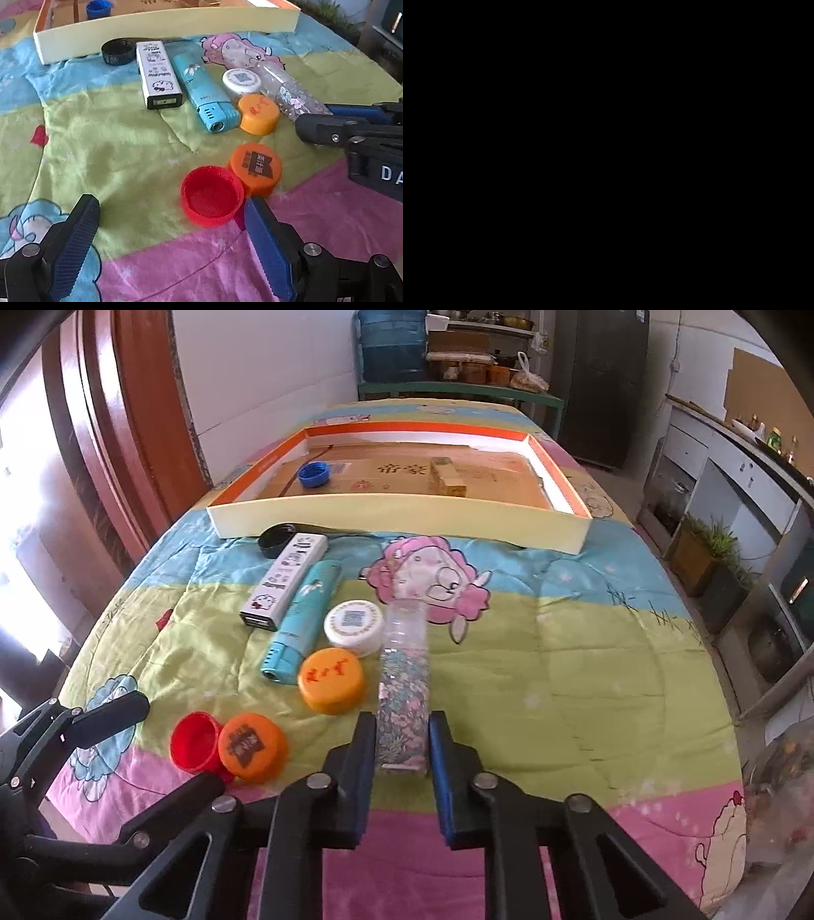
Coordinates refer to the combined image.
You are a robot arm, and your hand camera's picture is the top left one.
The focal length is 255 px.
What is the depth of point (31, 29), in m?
0.26
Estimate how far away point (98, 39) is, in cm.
21.0
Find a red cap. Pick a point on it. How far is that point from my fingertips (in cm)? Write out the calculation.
Where the fingertips would meet: pixel (173, 197), depth: about 13.1 cm
Red cap: pixel (212, 196), depth: about 12.2 cm
Ahead = object depth - fingertip depth = 12.2 - 13.1 = -0.9 cm
Right of the fingertips: about 1.9 cm
Down from the fingertips: about -0.3 cm
Total distance = sqrt(ahead^2 + right^2 + down^2) = sqrt((-0.9)^2 + 1.9^2 + (-0.3)^2) = 2.1 cm
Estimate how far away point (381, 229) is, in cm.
10.4
